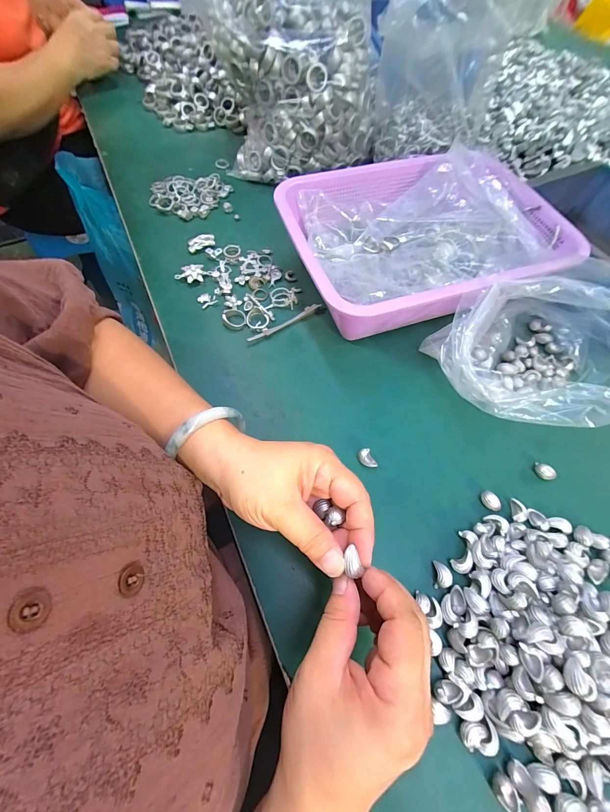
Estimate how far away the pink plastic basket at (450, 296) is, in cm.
37.7
